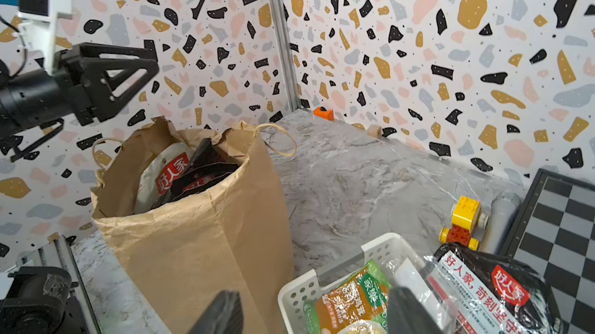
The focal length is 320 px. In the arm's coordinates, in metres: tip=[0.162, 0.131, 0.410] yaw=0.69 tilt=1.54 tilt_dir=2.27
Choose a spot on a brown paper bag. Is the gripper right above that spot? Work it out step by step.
Brown paper bag: at (201, 233)
Going straight down, the gripper lands: below the picture
Offset right in the picture: about -0.146 m
Offset up in the picture: about 0.188 m
Picture right, in the arm's axes = (cos(yaw), sin(yaw)) = (cos(0.69), sin(0.69)) = (0.771, 0.637)
Picture up, in the arm's axes = (-sin(yaw), cos(yaw)) = (-0.637, 0.771)
Move = offset right * picture right + offset up * picture up = -0.146 * (0.771, 0.637) + 0.188 * (-0.637, 0.771) = (-0.232, 0.052) m
Target = tip + move = (0.162, 0.131) + (-0.232, 0.052) = (-0.070, 0.183) m
Length of the move = sqrt((-0.232)^2 + 0.052^2) = 0.238 m
Lined up (within 0.02 m)? 0.238 >= 0.02, so no
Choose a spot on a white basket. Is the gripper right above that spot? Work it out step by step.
White basket: at (295, 292)
Going straight down, the gripper lands: below the picture
Offset right in the picture: about -0.075 m
Offset up in the picture: about 0.237 m
Picture right, in the arm's axes = (cos(yaw), sin(yaw)) = (cos(0.69), sin(0.69)) = (0.771, 0.637)
Picture up, in the arm's axes = (-sin(yaw), cos(yaw)) = (-0.637, 0.771)
Move = offset right * picture right + offset up * picture up = -0.075 * (0.771, 0.637) + 0.237 * (-0.637, 0.771) = (-0.209, 0.135) m
Target = tip + move = (0.162, 0.131) + (-0.209, 0.135) = (-0.047, 0.266) m
Length of the move = sqrt((-0.209)^2 + 0.135^2) = 0.249 m
Lined up (within 0.02 m)? 0.249 >= 0.02, so no
